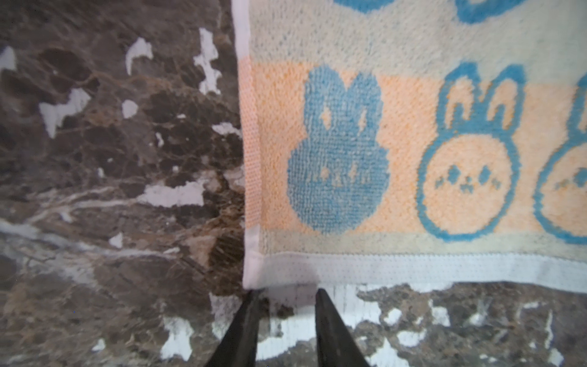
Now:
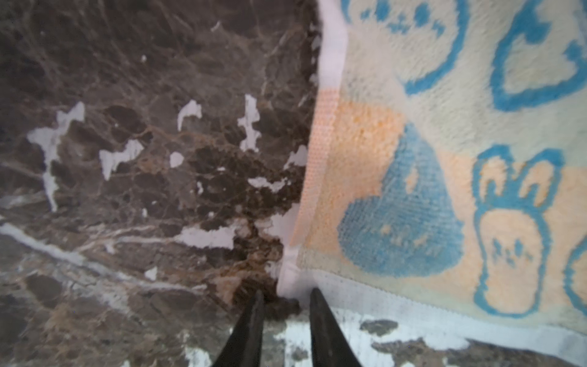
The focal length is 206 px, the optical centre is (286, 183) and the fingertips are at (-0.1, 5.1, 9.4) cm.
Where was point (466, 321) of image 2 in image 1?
[434, 261]
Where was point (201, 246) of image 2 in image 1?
[168, 205]
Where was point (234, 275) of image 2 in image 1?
[207, 233]
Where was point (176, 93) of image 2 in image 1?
[121, 30]
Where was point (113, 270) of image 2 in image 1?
[72, 240]
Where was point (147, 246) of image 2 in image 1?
[108, 210]
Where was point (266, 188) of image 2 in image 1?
[232, 134]
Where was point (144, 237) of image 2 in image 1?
[103, 201]
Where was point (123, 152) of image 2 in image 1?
[67, 104]
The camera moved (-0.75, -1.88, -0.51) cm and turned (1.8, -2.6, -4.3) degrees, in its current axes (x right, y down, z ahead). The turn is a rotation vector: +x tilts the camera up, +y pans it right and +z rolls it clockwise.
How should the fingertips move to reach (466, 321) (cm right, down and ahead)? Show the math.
Match in image 1: (434, 261)
Lens distortion: small, but non-square pixels can throw off triangulation
Estimated depth ≈ 9.9 cm
Right of the camera ≈ 8.7 cm
Down from the camera ≈ 6.2 cm
Offset = (right, down, depth) - fingertips = (8.7, 6.2, 9.9) - (-0.1, 5.1, 9.4) = (8.8, 1.1, 0.5) cm
Is that point where the fingertips would close? no
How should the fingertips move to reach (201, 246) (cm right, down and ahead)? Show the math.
Match in image 1: (168, 205)
Lens distortion: small
With the camera's turn undone = (168, 205) rotated by (-1.8, 2.6, 4.3) degrees = (178, 203)
Disparity in y = 203 - 246 = -43 px
Pixels from centre = 203 - 183 = 20 px
Depth = (focal length × move down - pixels from centre × move ahead) / disparity = (206 × (-1.88) - 20 × (-0.51)) / (-43) = (-387.28 - (-10.2)) / (-43) = -377.08 / (-43) = 8.8 cm
Right of the camera ≈ -3.6 cm
Down from the camera ≈ 2.5 cm
Offset = (right, down, depth) - fingertips = (-3.6, 2.5, 8.8) - (-0.1, 5.1, 9.4) = (-3.5, -2.6, -0.6) cm
Is that point where the fingertips would close? no
